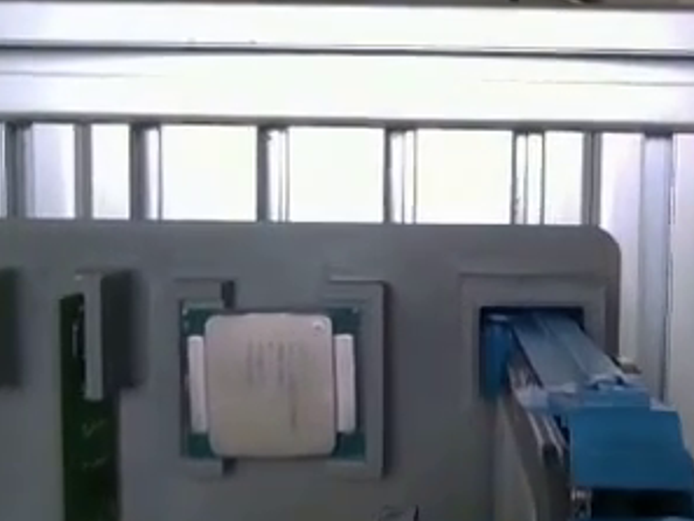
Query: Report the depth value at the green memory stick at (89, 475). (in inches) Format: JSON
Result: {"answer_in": 11.3}
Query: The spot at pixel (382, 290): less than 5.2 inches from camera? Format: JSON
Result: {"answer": false}
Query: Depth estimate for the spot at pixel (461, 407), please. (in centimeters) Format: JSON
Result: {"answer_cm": 27.7}
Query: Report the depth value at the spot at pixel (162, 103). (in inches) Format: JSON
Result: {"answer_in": 11.7}
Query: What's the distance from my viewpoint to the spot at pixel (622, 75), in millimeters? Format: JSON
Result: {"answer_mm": 280}
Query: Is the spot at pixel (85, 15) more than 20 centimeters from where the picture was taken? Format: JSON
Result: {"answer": true}
